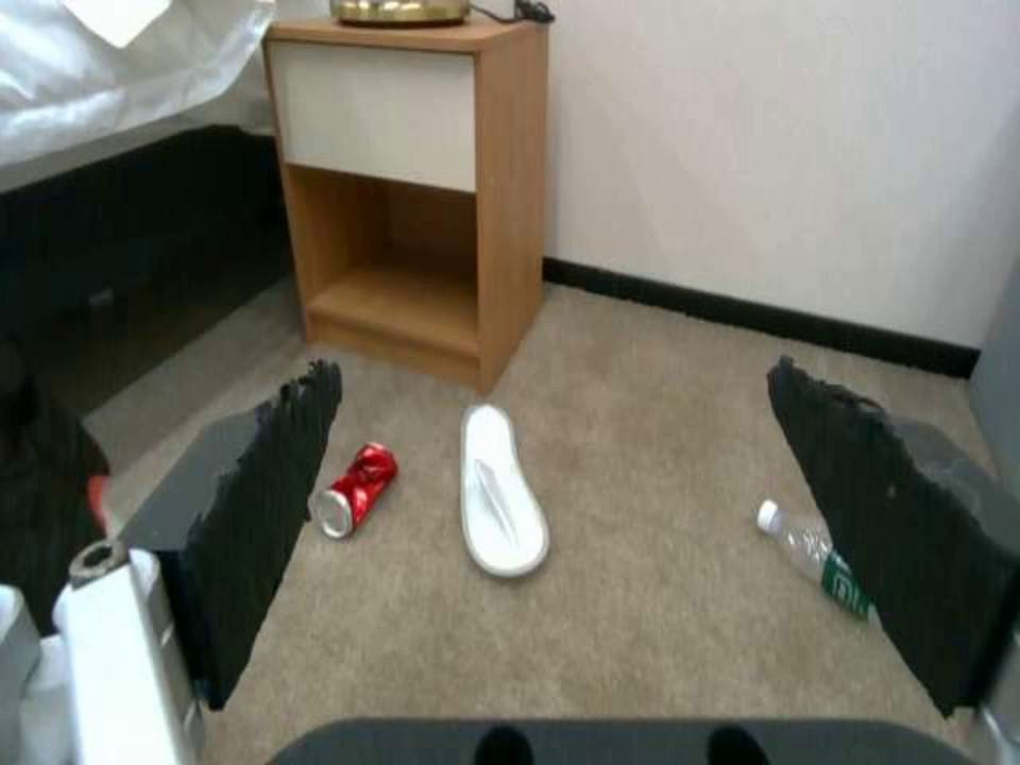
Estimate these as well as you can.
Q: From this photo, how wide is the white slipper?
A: approx. 0.092 metres
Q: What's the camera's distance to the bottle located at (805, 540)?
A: approx. 0.652 metres
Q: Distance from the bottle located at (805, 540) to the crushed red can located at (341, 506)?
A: approx. 0.595 metres
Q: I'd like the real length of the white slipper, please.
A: approx. 0.254 metres
